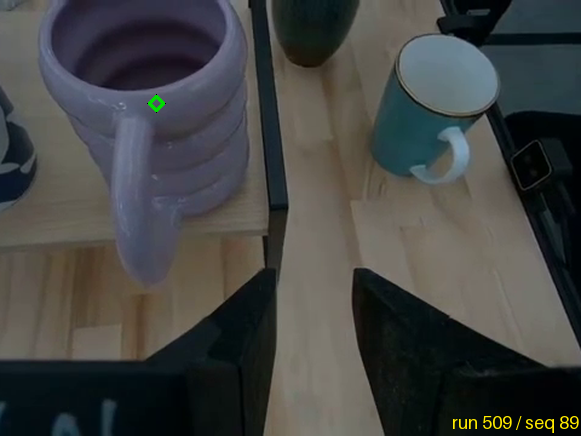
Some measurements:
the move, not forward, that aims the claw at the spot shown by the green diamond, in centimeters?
Left 5.9 centimeters, up 4.7 centimeters.
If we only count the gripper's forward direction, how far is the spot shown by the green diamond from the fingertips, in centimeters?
6.0 centimeters.
